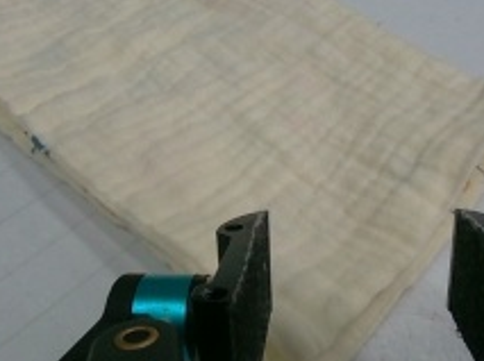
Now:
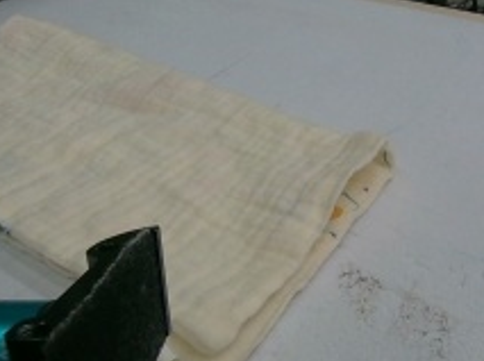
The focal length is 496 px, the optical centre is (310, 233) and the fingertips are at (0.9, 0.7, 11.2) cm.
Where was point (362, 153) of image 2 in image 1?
out of view
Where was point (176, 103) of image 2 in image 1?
[262, 3]
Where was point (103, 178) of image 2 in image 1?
[166, 94]
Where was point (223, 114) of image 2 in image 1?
[321, 27]
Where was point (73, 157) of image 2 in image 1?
[133, 60]
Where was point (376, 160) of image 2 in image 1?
out of view
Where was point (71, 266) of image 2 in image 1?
[121, 212]
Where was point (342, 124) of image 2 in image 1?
[461, 55]
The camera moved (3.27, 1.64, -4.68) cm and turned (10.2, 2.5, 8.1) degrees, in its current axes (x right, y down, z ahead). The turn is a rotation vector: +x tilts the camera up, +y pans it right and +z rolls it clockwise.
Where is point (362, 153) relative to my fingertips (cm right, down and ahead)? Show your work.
Match in image 1: out of view, so can't triangulate
Depth ≈ 22.9 cm
Right of the camera = (x − centre x) × depth ÷ focal length = (362 − 310) × 22.9 ÷ 496 = 2.4 cm
Down from the camera = (y − centre y) × depth ÷ focal length = (153 − 233) × 22.9 ÷ 496 = -3.7 cm
From the fingertips = (right, down, depth) − fingertips = (2.4, -3.7, 22.9) − (0.9, 0.7, 11.2) = (1.5, -4.4, 11.7) cm
Is that point where the fingertips would close? no
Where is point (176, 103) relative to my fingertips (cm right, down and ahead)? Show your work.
Match in image 1: (262, 3)
Lens distortion: small
With the camera's turn undone = (262, 3) rotated by (-10.2, -2.5, -8.1) degrees = (219, 112)
Parallax in x = 219 − 176 = 43 px
Pixels from centre = 219 − 310 = -91 px
Depth = (focal length × move right − pixels from centre × move ahead) ÷ parallax = (496 × 3.27 − (-91) × (-4.68)) ÷ 43 = (1621.92 − 425.88) ÷ 43 = 1196.04 ÷ 43 = 27.8 cm
Right of the camera = (x − centre x) × depth ÷ focal length = (176 − 310) × 27.8 ÷ 496 = -7.5 cm
Down from the camera = (y − centre y) × depth ÷ focal length = (103 − 233) × 27.8 ÷ 496 = -7.3 cm
From the fingertips = (right, down, depth) − fingertips = (-7.5, -7.3, 27.8) − (0.9, 0.7, 11.2) = (-8.4, -8.0, 16.6) cm
Is that point where the fingertips would close? no
